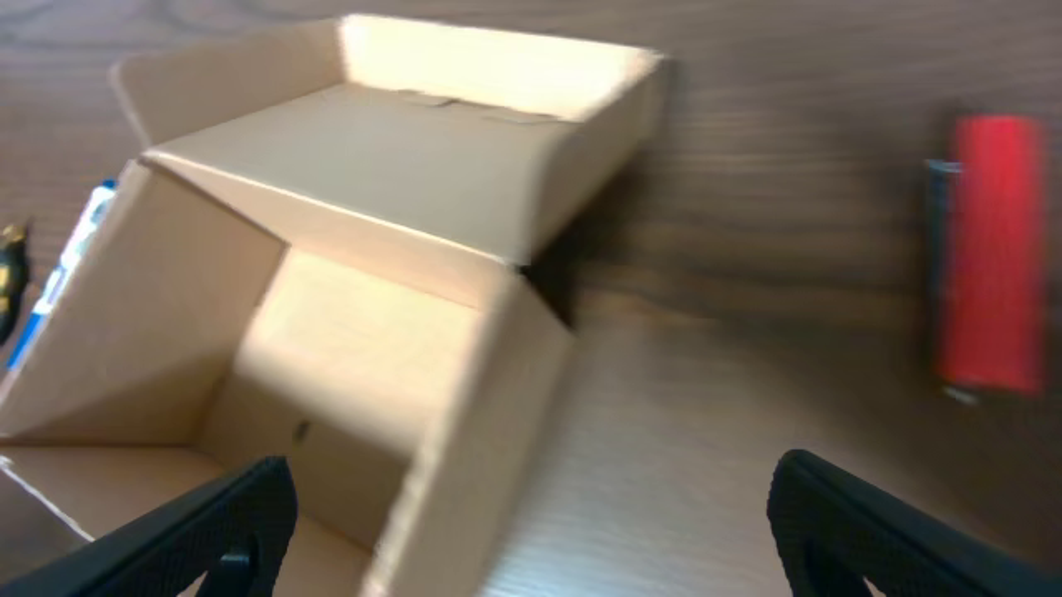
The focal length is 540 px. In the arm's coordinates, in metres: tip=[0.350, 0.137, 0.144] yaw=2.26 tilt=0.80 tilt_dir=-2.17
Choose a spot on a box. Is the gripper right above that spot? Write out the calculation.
Box: at (301, 315)
Where the gripper would land: (626, 486)
Offset right in the image ≈ -0.175 m
Offset up in the image ≈ 0.090 m
Image right, in the arm's axes = (cos(yaw), sin(yaw)) = (cos(2.26), sin(2.26)) = (-0.636, 0.772)
Image up, in the arm's axes = (-sin(yaw), cos(yaw)) = (-0.772, -0.636)
Move = offset right × image right + offset up × image up = -0.175 × (-0.636, 0.772) + 0.090 × (-0.772, -0.636) = (0.042, -0.192) m
New position = tip + move = (0.350, 0.137) + (0.042, -0.192) = (0.392, -0.055) m
Distance to move = √(0.042² + (-0.192)²) = 0.197 m
Lined up (within 0.02 m)? 0.197 ≥ 0.02, so no
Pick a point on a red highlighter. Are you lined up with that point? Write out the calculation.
Red highlighter: at (993, 297)
Where the gripper would land: (626, 486)
Offset right in the image ≈ 0.137 m
Offset up in the image ≈ 0.064 m
Image right, in the arm's axes = (cos(yaw), sin(yaw)) = (cos(2.26), sin(2.26)) = (-0.636, 0.772)
Image up, in the arm's axes = (-sin(yaw), cos(yaw)) = (-0.772, -0.636)
Move = offset right × image right + offset up × image up = 0.137 × (-0.636, 0.772) + 0.064 × (-0.772, -0.636) = (-0.137, 0.065) m
New position = tip + move = (0.350, 0.137) + (-0.137, 0.065) = (0.213, 0.202) m
Distance to move = √((-0.137)² + 0.065²) = 0.152 m
Lined up (within 0.02 m)? 0.152 ≥ 0.02, so no
